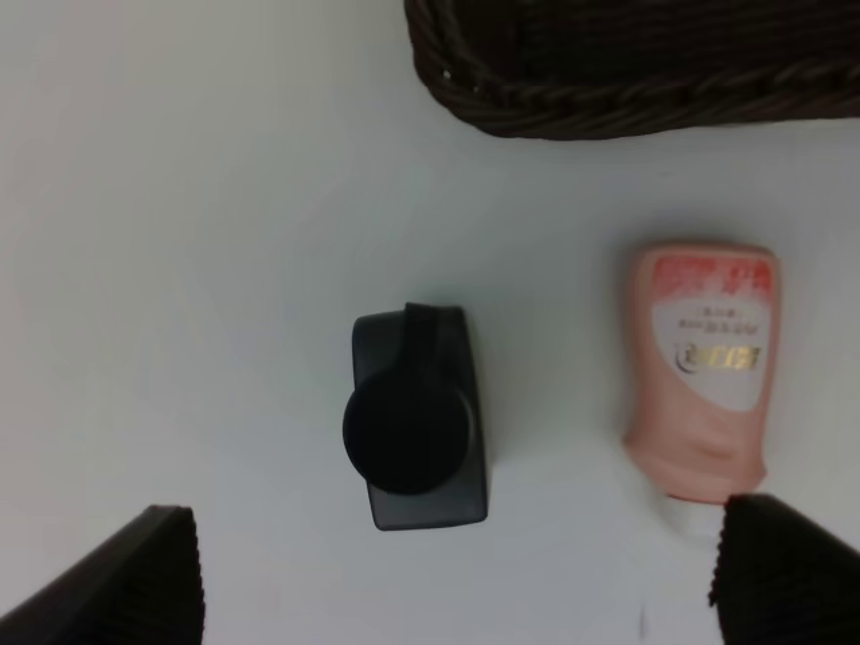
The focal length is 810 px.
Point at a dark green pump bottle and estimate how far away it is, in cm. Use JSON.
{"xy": [417, 422], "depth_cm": 19.8}
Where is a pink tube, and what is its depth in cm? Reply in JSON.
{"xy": [702, 364], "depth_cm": 29.4}
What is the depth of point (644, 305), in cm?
30.2
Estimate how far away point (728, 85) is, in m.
0.228
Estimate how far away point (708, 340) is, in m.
0.294
